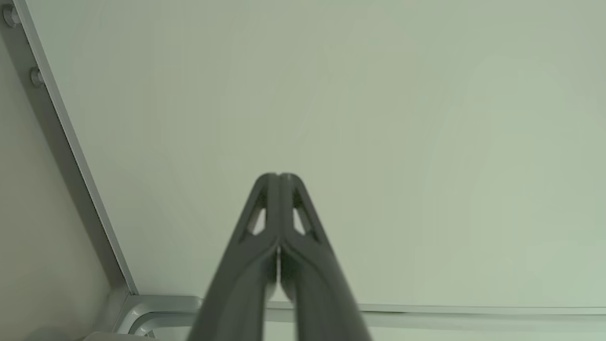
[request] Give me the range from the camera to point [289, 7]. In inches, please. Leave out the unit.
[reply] 21.2
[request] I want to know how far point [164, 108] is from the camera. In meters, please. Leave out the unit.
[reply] 0.627
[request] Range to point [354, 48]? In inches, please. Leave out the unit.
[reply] 22.3
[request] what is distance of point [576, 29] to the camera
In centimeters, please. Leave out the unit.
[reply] 53.4
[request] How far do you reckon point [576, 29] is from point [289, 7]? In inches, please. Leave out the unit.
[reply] 15.4
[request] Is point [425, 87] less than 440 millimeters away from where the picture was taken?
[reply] No.
